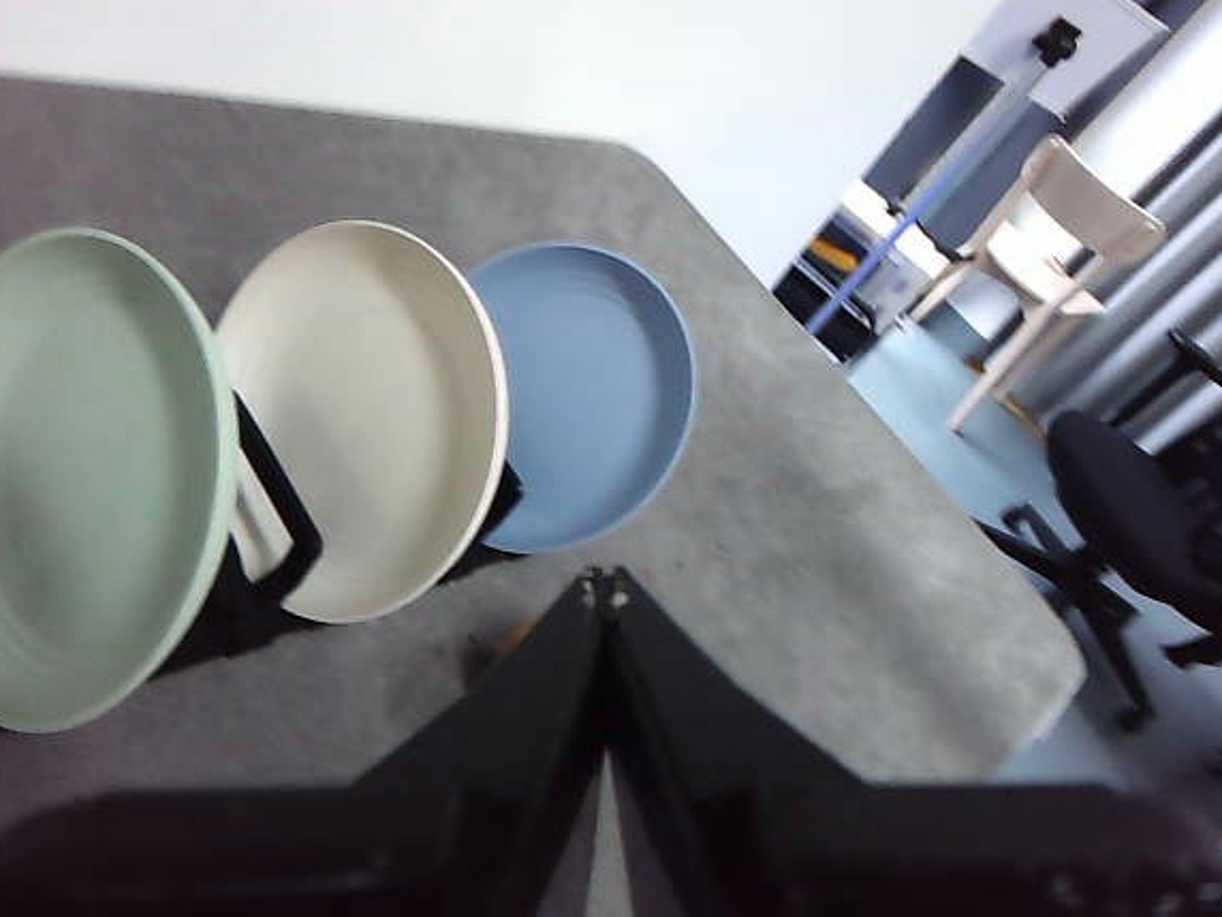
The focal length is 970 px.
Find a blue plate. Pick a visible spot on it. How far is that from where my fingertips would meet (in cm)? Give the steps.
Where the fingertips would meet: pixel (602, 601), depth ≈ 13.3 cm
Blue plate: pixel (590, 328), depth ≈ 62.3 cm
Ahead = object depth - fingertip depth = 62.3 - 13.3 = 49.0 cm
Right of the fingertips ≈ -0.8 cm
Down from the fingertips ≈ -7.7 cm
Distance = √(ahead² + right² + down²) = √(49.0² + (-0.8)² + (-7.7)²) = 49.6 cm
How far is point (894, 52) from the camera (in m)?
1.364
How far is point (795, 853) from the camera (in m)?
0.053
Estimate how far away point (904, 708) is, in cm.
73.9
